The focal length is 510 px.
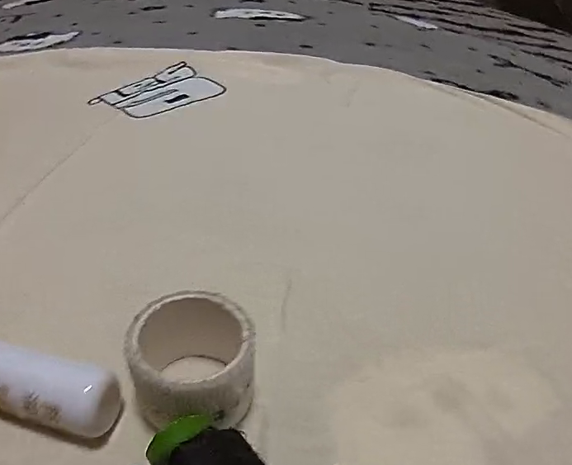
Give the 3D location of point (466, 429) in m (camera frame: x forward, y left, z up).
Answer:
(0.134, -0.054, -0.054)

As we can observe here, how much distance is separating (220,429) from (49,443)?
5.1cm

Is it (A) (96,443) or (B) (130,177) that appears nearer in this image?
(A) (96,443)

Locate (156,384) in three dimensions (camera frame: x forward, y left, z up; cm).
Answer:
(11.0, 3.0, -3.4)

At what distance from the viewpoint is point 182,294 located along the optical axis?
0.424 feet

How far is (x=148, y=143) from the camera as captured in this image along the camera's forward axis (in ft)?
0.83

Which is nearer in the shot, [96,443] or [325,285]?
[96,443]

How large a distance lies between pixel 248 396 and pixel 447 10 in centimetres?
83.5

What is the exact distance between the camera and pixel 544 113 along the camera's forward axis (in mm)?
358

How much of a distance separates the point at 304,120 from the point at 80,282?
0.537 feet

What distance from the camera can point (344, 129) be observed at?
0.917 ft

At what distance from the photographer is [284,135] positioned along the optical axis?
0.27m

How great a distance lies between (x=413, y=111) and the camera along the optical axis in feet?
1.03

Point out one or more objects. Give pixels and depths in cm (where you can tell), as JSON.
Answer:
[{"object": "grey patterned duvet", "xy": [150, 5], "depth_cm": 55.2}, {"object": "cream tape ring", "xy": [193, 362]}, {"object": "bedsheet", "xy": [399, 245], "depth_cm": 20.0}]

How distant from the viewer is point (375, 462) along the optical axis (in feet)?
0.40

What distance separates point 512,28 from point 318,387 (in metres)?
0.85

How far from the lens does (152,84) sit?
32.0 centimetres

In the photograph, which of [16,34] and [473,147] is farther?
[16,34]
